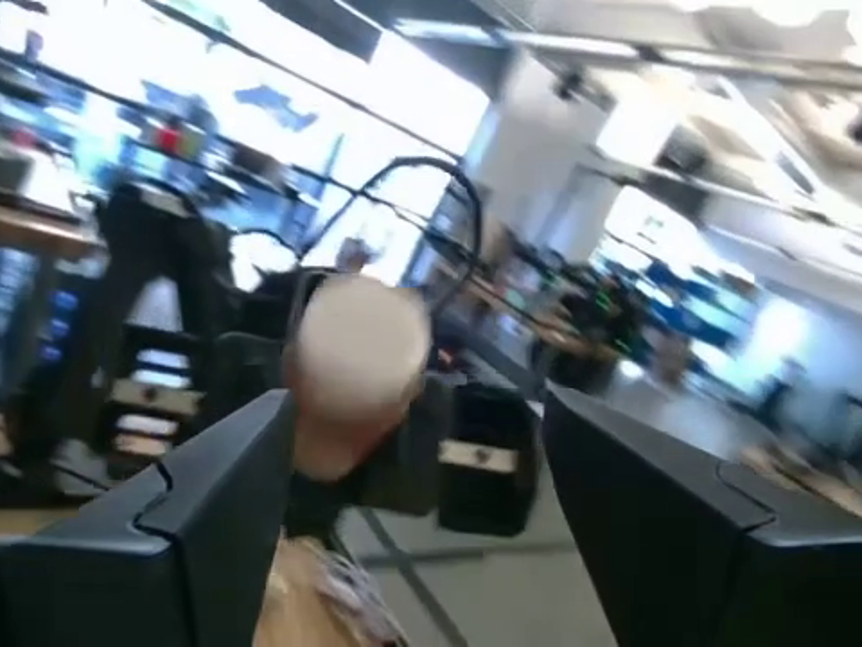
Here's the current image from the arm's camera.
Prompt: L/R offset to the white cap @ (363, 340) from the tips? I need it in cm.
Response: 1.3 centimetres to the left

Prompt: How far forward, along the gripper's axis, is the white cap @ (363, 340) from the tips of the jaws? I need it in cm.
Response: 1.3 centimetres

